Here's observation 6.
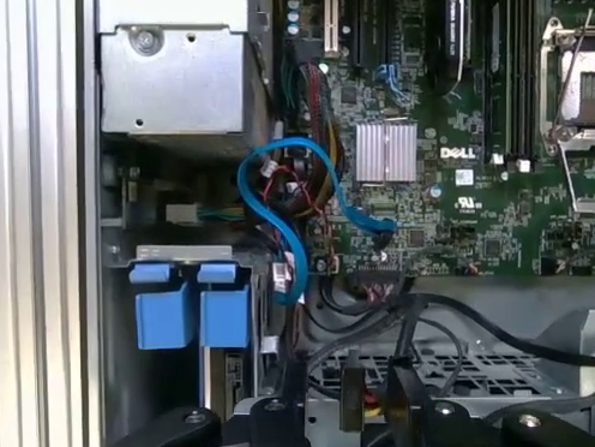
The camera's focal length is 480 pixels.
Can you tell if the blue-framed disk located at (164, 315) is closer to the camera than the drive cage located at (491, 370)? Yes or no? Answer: yes
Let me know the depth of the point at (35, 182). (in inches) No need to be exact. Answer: The range from the camera to the point at (35, 182) is 15 in.
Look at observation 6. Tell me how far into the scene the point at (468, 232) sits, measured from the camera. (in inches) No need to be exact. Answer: Along the camera's viewing axis, the point at (468, 232) is 14 in out.
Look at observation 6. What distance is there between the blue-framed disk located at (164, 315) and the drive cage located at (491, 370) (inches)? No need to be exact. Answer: Measured in 3D, the distance from the blue-framed disk located at (164, 315) to the drive cage located at (491, 370) is 9 in.
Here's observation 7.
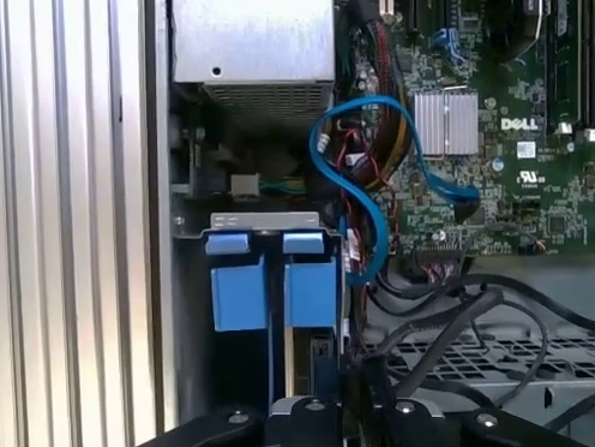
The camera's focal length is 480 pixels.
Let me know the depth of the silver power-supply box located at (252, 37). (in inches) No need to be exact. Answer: In this image, the depth of the silver power-supply box located at (252, 37) is roughly 7 in.
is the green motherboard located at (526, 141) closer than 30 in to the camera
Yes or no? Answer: yes
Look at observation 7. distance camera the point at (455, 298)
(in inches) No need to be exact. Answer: The distance from the camera to the point at (455, 298) is 13 in.
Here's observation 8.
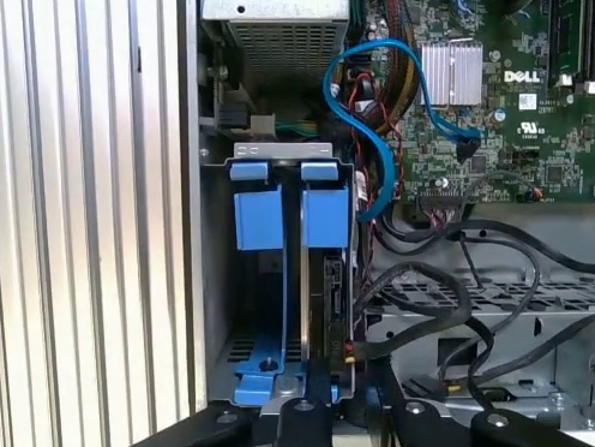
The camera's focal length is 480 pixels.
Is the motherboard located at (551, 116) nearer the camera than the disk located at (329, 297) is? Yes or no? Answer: no
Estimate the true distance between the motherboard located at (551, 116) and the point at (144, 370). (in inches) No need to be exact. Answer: The motherboard located at (551, 116) and the point at (144, 370) sit about 14 in from each other.
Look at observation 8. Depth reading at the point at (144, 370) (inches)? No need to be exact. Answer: The point at (144, 370) has a depth from the camera of 15 in.
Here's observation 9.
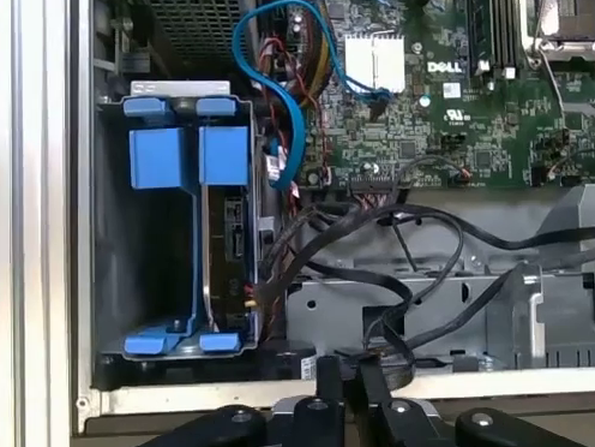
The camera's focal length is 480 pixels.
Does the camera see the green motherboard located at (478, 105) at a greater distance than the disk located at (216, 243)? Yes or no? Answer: yes
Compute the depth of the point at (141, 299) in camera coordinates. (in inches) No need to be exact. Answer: The camera sees the point at (141, 299) at a depth of 11 in.
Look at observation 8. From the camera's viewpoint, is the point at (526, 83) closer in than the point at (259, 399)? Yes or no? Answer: no
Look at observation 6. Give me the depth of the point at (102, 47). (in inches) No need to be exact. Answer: As far as I can tell, the point at (102, 47) is 8 in from the camera.
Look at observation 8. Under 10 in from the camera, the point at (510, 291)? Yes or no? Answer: no
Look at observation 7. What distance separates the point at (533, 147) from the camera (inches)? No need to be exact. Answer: From where the picture was taken, the point at (533, 147) is about 13 in away.
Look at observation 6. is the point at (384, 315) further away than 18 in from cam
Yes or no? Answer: no
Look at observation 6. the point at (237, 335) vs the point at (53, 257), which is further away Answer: Measured from the camera, the farther of the point at (237, 335) and the point at (53, 257) is the point at (53, 257).
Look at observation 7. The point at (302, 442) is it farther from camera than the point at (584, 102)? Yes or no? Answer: no
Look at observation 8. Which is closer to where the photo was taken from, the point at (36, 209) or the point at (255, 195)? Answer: For the point at (36, 209) versus the point at (255, 195), closer to the camera is the point at (255, 195).
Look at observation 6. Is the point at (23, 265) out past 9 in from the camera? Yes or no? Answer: yes
